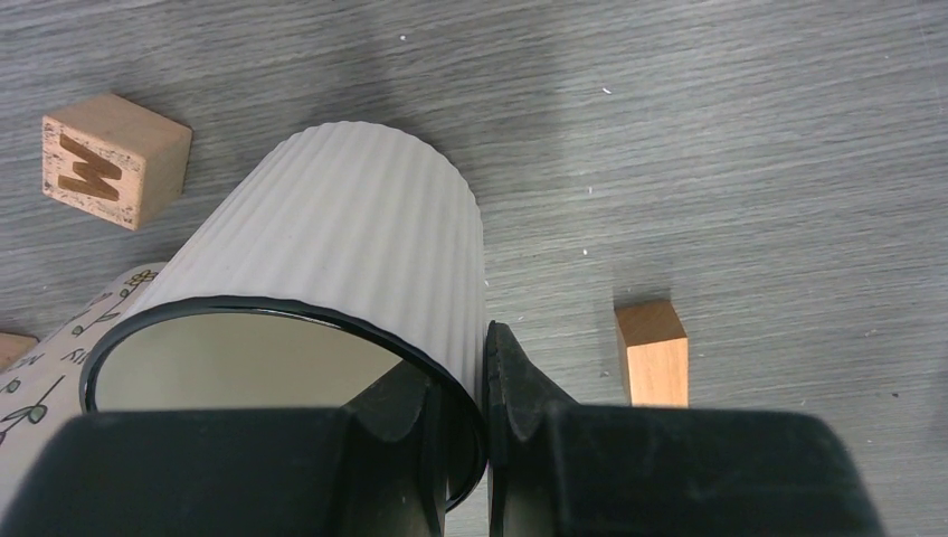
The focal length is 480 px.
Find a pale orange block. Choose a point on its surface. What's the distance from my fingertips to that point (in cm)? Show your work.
Where the fingertips would meet: pixel (465, 329), depth ≈ 14.9 cm
Pale orange block: pixel (116, 148), depth ≈ 14.8 cm
Forward = object depth − fingertip depth = 14.8 − 14.9 = -0.1 cm
Right of the fingertips ≈ -10.8 cm
Down from the fingertips ≈ -5.6 cm
Straight-line distance = √(forward² + right² + down²) = √((-0.1)² + (-10.8)² + (-5.6)²) = 12.2 cm
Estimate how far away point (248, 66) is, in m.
0.161
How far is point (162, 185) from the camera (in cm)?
16.8
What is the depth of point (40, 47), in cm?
16.0
